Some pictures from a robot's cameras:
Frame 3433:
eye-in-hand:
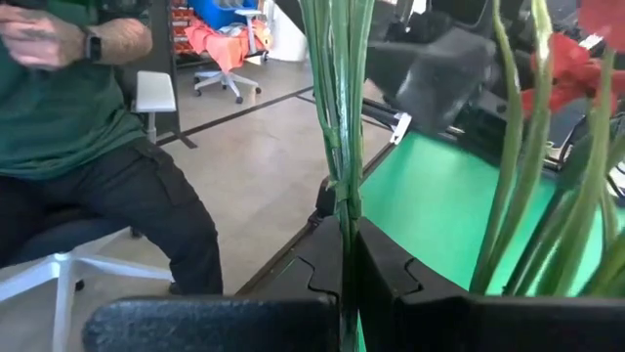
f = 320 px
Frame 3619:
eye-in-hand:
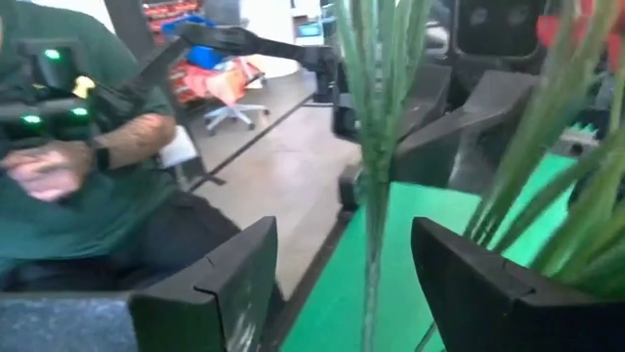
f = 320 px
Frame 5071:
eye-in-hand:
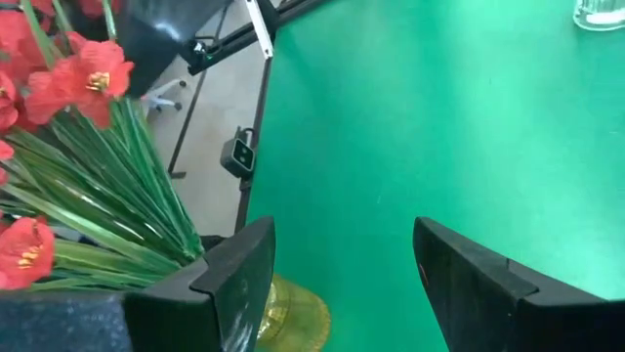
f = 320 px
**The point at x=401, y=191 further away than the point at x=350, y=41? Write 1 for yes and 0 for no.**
0

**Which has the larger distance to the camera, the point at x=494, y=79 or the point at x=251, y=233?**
The point at x=494, y=79

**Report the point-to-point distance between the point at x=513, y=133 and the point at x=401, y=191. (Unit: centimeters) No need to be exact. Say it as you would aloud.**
Thirteen centimetres

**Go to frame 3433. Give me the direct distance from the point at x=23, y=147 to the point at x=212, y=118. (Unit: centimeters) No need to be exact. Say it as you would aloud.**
Two hundred eleven centimetres

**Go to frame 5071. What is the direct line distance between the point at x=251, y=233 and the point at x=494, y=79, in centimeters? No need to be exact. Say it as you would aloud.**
Forty centimetres

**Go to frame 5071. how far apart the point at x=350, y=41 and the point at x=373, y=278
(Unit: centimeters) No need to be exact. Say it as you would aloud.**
Forty-five centimetres

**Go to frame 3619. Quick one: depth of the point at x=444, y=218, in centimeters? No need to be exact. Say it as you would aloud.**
Forty-two centimetres

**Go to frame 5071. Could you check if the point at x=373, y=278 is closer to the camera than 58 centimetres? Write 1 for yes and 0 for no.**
1

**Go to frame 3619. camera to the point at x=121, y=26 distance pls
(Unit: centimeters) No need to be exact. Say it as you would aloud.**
One hundred sixty-two centimetres

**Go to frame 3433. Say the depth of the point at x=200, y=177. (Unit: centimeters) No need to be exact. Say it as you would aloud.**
One hundred eighty-six centimetres

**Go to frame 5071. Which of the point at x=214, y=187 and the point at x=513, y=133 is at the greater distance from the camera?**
The point at x=214, y=187

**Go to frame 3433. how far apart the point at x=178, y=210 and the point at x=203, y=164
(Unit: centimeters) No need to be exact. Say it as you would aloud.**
One hundred thirty centimetres

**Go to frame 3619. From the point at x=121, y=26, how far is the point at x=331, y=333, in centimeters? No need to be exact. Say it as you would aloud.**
One hundred ninety-one centimetres

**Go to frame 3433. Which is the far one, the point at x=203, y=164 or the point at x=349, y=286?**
The point at x=203, y=164

